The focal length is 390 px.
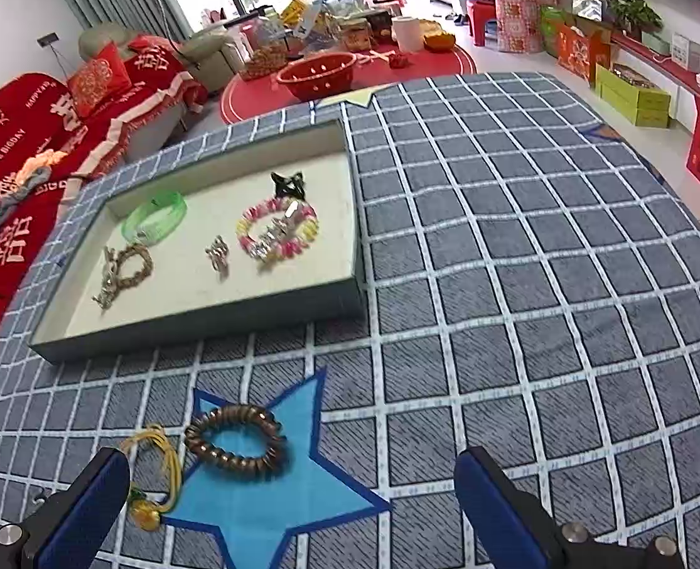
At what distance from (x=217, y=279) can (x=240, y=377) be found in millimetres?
92

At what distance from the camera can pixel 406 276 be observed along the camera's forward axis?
0.25m

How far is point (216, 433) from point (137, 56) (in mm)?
2324

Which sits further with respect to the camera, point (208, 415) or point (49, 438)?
point (49, 438)

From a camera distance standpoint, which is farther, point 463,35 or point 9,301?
point 463,35

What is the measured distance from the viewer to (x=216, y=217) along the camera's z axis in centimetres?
33.9

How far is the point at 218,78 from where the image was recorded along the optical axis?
218.1 cm

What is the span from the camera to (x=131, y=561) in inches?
5.94

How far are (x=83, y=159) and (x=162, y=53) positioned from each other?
1.10 meters

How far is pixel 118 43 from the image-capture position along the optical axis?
192.7 cm

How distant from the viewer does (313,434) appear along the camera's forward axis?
0.621 feet

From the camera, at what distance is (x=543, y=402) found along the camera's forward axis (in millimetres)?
174

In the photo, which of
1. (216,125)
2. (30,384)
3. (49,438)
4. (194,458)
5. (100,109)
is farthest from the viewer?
(216,125)

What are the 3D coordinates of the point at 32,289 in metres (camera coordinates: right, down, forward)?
(-0.408, -0.009, 0.379)

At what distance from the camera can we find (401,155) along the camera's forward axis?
342 millimetres

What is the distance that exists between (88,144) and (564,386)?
5.408 ft

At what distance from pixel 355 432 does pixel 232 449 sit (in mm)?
70

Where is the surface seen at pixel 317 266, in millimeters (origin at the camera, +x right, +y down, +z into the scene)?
(-22, -12, 267)

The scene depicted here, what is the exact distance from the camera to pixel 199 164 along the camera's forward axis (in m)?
0.37

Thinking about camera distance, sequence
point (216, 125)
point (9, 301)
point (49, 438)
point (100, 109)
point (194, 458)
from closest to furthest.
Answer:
1. point (194, 458)
2. point (49, 438)
3. point (9, 301)
4. point (100, 109)
5. point (216, 125)

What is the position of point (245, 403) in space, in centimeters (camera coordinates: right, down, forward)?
(-6.0, 6.8, 20.9)

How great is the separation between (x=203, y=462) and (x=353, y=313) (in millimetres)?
124

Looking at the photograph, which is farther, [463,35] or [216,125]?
[463,35]
